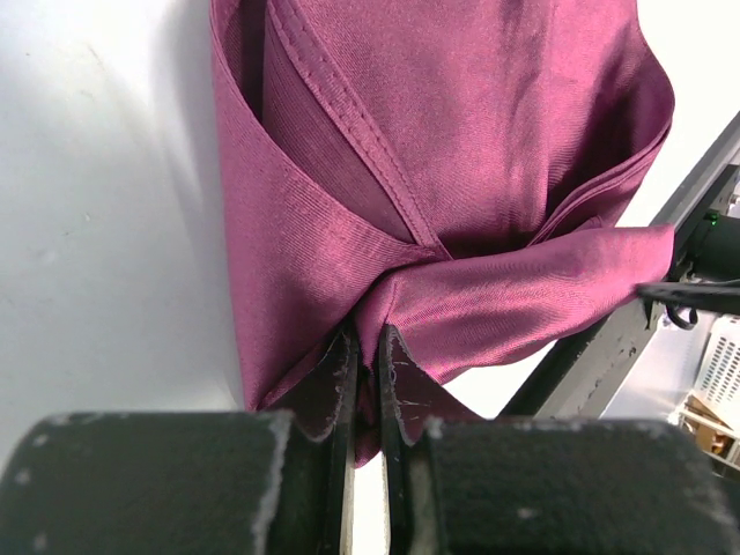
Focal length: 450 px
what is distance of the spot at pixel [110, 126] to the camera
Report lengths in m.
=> 0.089
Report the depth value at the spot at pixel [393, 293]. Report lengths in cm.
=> 14.8
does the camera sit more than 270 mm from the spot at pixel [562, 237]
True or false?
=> False
